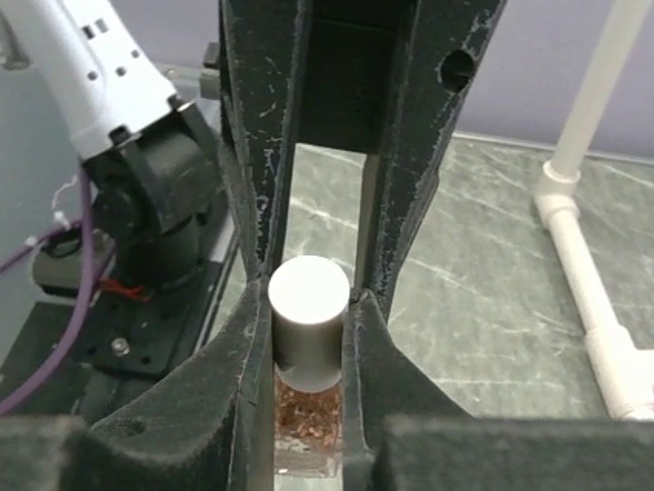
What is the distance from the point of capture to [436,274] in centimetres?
56.5

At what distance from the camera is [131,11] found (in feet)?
2.34

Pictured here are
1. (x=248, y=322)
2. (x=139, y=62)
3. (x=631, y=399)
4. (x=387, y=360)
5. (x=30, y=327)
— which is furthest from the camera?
(x=30, y=327)

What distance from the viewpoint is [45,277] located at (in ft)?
1.70

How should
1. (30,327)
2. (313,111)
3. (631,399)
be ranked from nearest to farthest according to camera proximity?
1. (313,111)
2. (631,399)
3. (30,327)

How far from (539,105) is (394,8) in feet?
1.96

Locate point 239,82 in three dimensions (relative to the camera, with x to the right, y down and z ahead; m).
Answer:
(-0.020, -0.037, 0.149)

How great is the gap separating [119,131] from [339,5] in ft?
0.94

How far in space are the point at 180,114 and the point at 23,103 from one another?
1.081 ft

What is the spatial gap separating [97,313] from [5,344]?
67 mm

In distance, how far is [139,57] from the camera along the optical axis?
1.408 ft

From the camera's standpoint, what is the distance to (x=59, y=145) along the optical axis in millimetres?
642

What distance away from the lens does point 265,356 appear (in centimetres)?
10.6

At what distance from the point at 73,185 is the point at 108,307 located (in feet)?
0.51

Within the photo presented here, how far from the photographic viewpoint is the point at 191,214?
50.1 centimetres

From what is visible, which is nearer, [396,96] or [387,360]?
[387,360]

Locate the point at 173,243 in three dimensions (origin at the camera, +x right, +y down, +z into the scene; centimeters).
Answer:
(-11.2, -0.2, 49.0)

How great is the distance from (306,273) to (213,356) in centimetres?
3.2

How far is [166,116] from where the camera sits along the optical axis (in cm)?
43.7

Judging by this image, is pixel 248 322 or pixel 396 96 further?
pixel 396 96

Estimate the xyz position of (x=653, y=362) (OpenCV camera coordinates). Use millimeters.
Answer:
(234, 84, 478)

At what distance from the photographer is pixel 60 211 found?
22.65 inches

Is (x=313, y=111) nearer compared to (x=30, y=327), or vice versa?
(x=313, y=111)
